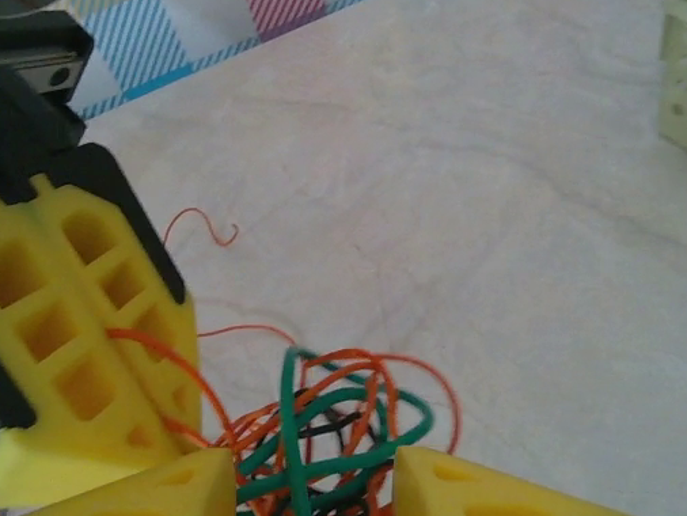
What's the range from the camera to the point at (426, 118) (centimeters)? Close to 40.7 cm.
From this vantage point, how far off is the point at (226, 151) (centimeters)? 44.4 cm, roughly.
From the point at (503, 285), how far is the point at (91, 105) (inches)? Just about 21.0 in.
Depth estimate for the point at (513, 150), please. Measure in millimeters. Somewhere near 360 mm.
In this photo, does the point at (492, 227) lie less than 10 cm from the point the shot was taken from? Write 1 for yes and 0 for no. 0
